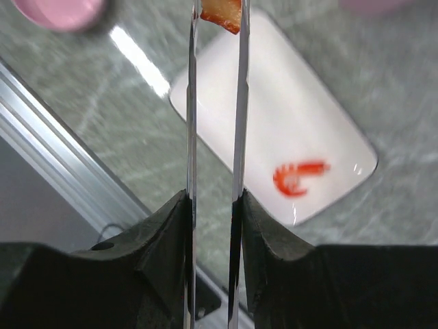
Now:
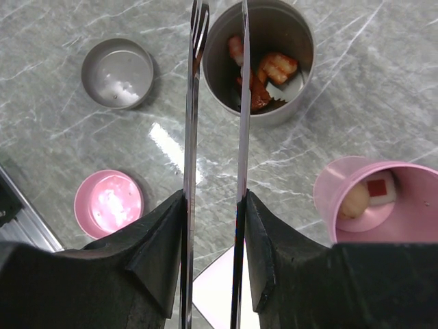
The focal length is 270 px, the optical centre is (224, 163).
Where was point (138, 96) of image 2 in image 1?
out of view
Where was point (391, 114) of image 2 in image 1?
out of view
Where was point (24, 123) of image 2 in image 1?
out of view
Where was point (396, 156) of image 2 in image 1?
out of view
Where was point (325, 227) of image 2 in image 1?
[337, 11]
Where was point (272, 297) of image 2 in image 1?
on the gripper
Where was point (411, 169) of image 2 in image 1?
out of view
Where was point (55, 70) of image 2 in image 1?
out of view
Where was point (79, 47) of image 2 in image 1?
out of view
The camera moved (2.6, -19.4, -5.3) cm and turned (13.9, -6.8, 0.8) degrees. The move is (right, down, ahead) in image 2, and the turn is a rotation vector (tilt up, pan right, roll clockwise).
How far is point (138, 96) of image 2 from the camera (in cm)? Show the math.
Same point in image 1: out of view, so can't triangulate
Depth by eye ≈ 42.6 cm
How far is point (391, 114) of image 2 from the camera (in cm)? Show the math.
Same point in image 1: out of view, so can't triangulate
Depth by eye ≈ 35.6 cm
